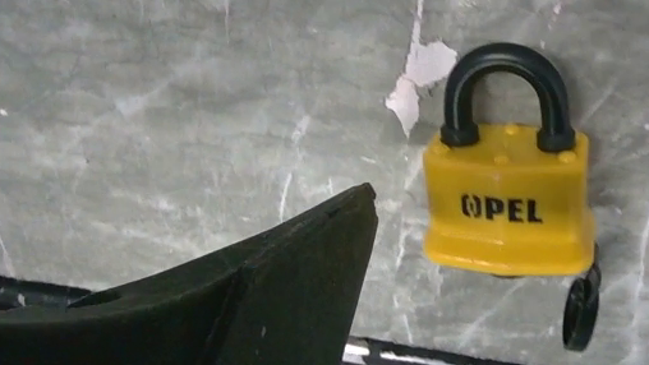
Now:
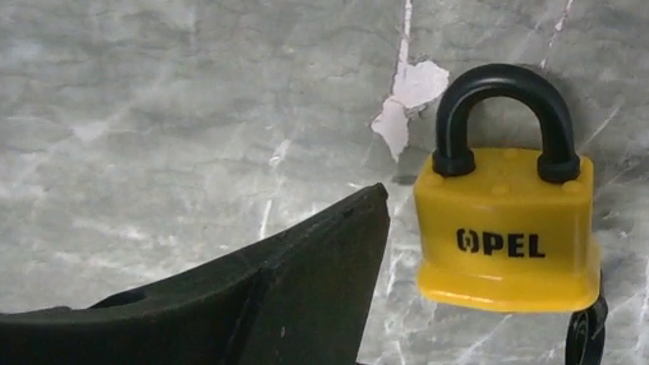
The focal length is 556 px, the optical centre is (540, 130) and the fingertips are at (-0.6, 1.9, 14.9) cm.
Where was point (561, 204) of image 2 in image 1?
[557, 173]
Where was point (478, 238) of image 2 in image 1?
[481, 203]
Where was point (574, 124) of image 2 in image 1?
[570, 101]
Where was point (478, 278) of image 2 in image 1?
[481, 242]
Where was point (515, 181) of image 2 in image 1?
[515, 151]
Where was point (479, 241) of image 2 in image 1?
[482, 206]
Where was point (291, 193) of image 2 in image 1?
[310, 167]
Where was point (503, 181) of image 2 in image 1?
[505, 151]
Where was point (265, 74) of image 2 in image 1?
[290, 53]
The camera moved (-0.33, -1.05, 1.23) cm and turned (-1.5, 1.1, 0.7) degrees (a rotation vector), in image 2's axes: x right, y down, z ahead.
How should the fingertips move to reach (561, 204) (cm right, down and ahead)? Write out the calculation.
Same point in image 1: (557, 173)
Lens distortion: small
Without the rotation = (557, 173) rotated by (1.5, -1.1, -0.7) degrees = (547, 158)
Shift in y = 158 − 204 = -46 px
Pixels from centre = 158 − 130 = 28 px
Depth = (focal length × move down − pixels from centre × move ahead) ÷ shift = (556 × (-1.05) − 28 × 1.23) ÷ (-46) = (-583.8 − 34.44) ÷ (-46) = -618.24 ÷ (-46) = 13.4 cm
Right of the camera = (x − centre x) × depth ÷ focal length = (561 − 540) × 13.4 ÷ 556 = 0.5 cm
Down from the camera = (y − centre y) × depth ÷ focal length = (204 − 130) × 13.4 ÷ 556 = 1.8 cm
Offset = (right, down, depth) − fingertips = (0.5, 1.8, 13.4) − (-0.6, 1.9, 14.9) = (1.1, -0.1, -1.5) cm
Between the fingers? maybe
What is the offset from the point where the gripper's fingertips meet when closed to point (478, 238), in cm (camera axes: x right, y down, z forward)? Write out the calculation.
Same point in image 1: (481, 203)
Lens distortion: small
Without the rotation = (481, 203) rotated by (1.5, -1.1, -0.7) degrees = (471, 189)
Shift in y = 189 − 238 = -49 px
Pixels from centre = 189 − 130 = 59 px
Depth = (focal length × move down − pixels from centre × move ahead) ÷ shift = (556 × (-1.05) − 59 × 1.23) ÷ (-49) = (-583.8 − 72.57) ÷ (-49) = -656.37 ÷ (-49) = 13.4 cm
Right of the camera = (x − centre x) × depth ÷ focal length = (478 − 540) × 13.4 ÷ 556 = -1.5 cm
Down from the camera = (y − centre y) × depth ÷ focal length = (238 − 130) × 13.4 ÷ 556 = 2.6 cm
Offset = (right, down, depth) − fingertips = (-1.5, 2.6, 13.4) − (-0.6, 1.9, 14.9) = (-0.9, 0.7, -1.5) cm
Between the fingers? yes
